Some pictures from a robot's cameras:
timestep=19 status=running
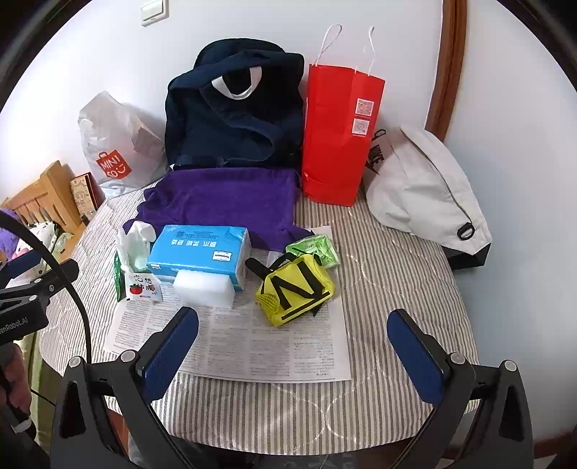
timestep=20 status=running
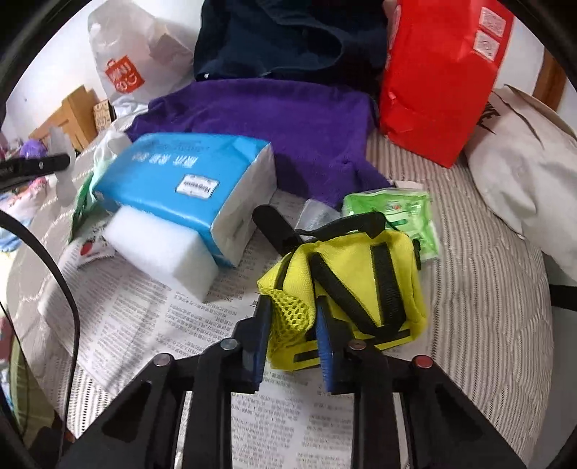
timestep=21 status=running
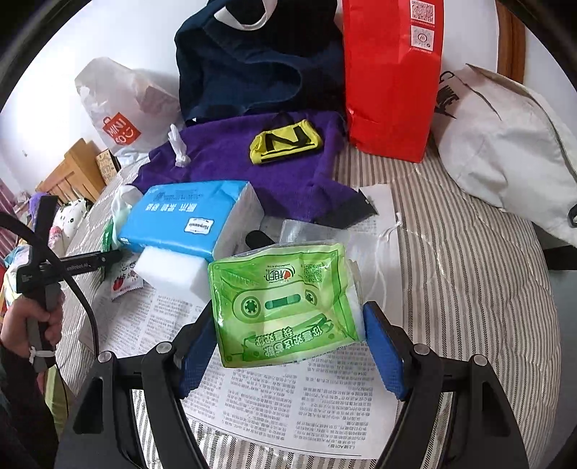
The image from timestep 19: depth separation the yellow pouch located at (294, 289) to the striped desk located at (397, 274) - 0.046 meters
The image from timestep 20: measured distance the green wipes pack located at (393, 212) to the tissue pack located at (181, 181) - 0.148 meters
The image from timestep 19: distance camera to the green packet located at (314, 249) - 0.344 meters
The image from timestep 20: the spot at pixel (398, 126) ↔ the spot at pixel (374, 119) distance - 0.045 meters
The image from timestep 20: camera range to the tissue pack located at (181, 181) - 0.126 meters
